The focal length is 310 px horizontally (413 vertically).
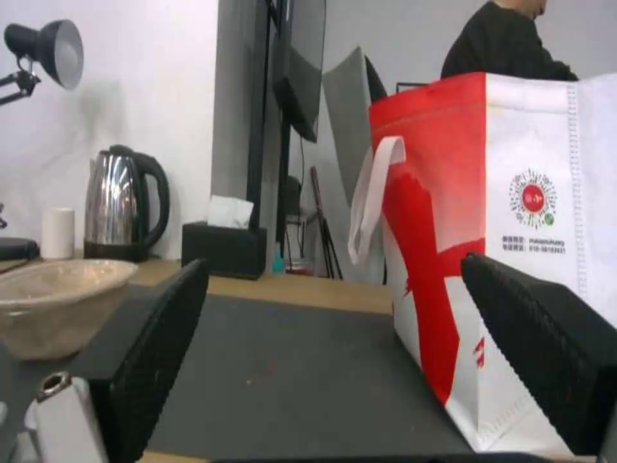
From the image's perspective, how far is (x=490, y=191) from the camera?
0.295 metres

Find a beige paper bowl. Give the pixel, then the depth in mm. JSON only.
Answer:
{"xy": [54, 303], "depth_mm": 320}

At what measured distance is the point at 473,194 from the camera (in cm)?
30.0

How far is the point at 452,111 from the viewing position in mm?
311

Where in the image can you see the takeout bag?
(508, 258)

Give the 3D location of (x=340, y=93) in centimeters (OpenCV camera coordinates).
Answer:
(17.8, -63.1, 184.7)

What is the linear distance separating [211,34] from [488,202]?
817 mm

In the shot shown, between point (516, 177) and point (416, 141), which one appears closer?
point (516, 177)

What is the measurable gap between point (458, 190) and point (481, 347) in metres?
0.115

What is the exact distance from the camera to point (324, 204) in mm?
2902

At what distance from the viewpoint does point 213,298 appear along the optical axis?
2.119ft

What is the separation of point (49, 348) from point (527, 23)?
137.6 cm

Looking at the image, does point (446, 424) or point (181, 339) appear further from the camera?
point (446, 424)

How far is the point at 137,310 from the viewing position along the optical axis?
3.05 inches

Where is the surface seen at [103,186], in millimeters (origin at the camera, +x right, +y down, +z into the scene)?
(-520, -94, 778)

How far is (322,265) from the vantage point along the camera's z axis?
2942 millimetres

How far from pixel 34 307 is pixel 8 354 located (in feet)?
0.490

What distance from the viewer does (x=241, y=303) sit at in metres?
0.630
